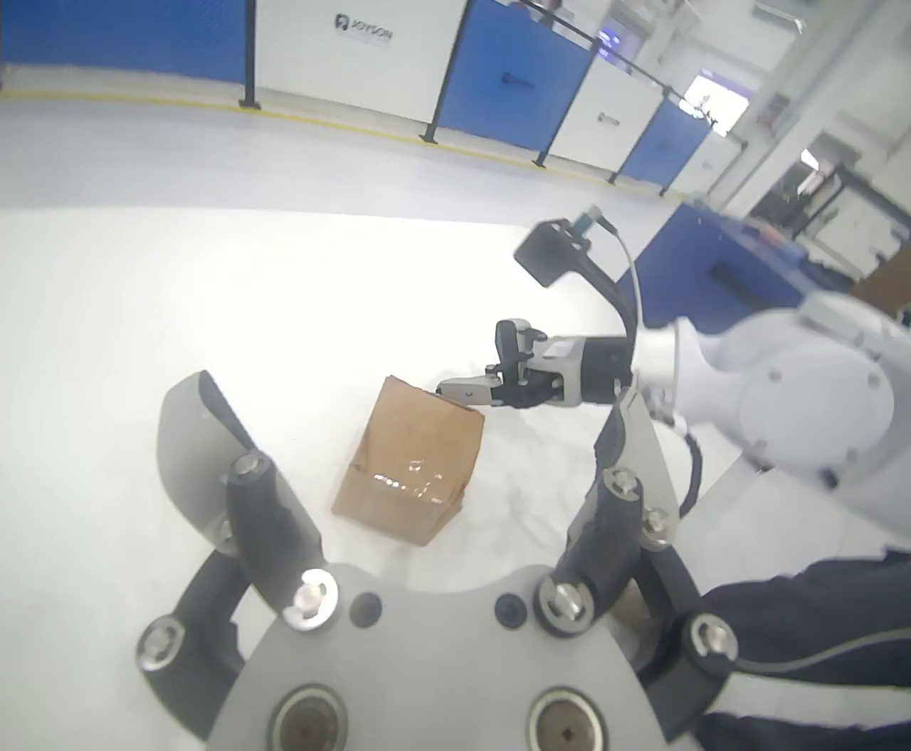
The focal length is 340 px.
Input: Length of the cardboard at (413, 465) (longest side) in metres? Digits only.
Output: 0.11
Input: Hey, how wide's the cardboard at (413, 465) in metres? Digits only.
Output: 0.07
